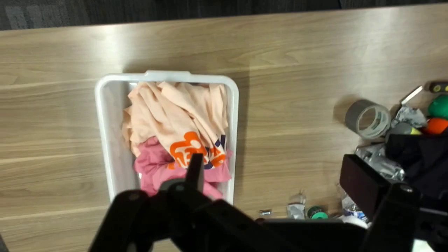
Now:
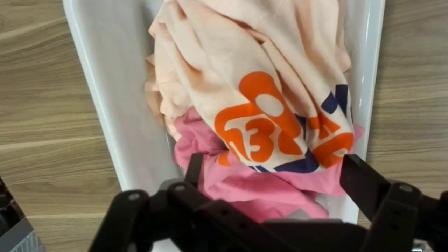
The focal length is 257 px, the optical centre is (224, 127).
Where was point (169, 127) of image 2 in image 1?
[133, 149]
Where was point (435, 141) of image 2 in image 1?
[270, 156]
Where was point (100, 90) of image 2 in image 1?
[106, 130]
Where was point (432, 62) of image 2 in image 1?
[266, 121]
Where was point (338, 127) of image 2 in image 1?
[220, 152]
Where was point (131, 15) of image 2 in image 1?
[118, 87]
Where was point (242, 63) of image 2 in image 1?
[185, 126]
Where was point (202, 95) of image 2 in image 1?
[164, 135]
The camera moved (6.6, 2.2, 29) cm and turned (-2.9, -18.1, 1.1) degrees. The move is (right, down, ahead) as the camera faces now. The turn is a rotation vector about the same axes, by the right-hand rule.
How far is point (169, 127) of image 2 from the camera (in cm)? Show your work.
In image 1: (133, 149)
Lens distortion: small
Without the rotation = (133, 149) rotated by (2.9, 18.1, -1.1) degrees = (218, 136)
Disparity in x = 218 - 169 = 49 px
Pixels from centre = 218 - 224 = -6 px
Depth = (focal length * move right - pixels from centre * move ahead) / disparity = (257 * 6.6 - (-6) * 29) / 49 = (1696.2 - (-174)) / 49 = 1870.2 / 49 = 38.2 cm
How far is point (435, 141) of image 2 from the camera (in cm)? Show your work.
In image 1: (270, 156)
Lens distortion: small
Without the rotation = (270, 156) rotated by (2.9, 18.1, -1.1) degrees = (362, 144)
Disparity in x = 362 - 435 = -73 px
Pixels from centre = 362 - 224 = 138 px
Depth = (focal length * move right - pixels from centre * move ahead) / disparity = (257 * 6.6 - 138 * 29) / (-73) = (1696.2 - 4002) / (-73) = -2305.8 / (-73) = 31.6 cm
